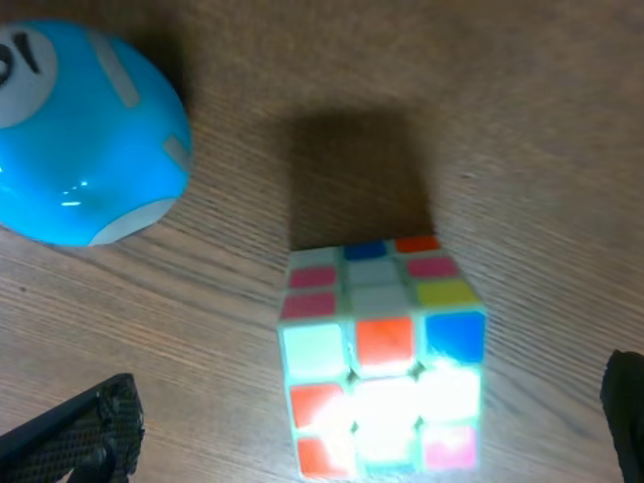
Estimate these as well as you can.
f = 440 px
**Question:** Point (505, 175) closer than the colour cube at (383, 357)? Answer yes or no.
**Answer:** no

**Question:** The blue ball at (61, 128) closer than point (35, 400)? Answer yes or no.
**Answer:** yes

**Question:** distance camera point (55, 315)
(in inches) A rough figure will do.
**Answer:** 7 in

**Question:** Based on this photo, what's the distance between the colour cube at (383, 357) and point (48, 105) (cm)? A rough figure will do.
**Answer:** 10 cm

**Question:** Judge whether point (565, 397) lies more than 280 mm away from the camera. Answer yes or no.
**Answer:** no

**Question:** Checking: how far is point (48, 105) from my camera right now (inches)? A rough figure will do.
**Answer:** 4 in

